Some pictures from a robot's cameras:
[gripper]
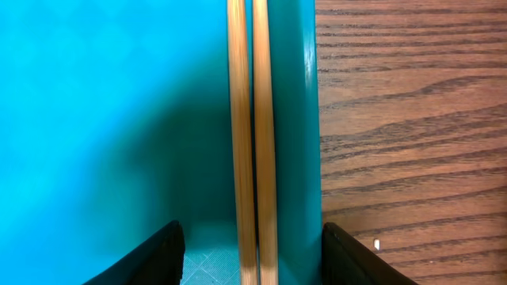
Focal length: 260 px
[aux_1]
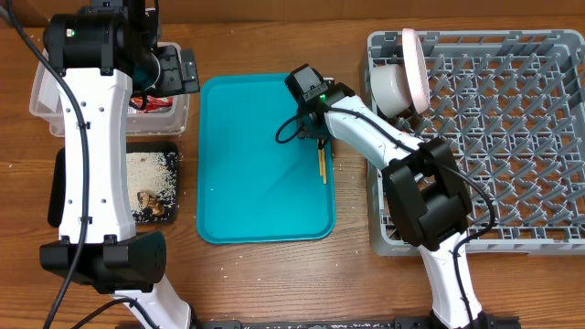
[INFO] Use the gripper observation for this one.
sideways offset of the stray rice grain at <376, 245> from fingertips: Right by 5.3 centimetres.
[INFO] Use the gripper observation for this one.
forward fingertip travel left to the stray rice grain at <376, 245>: 0.8 centimetres.
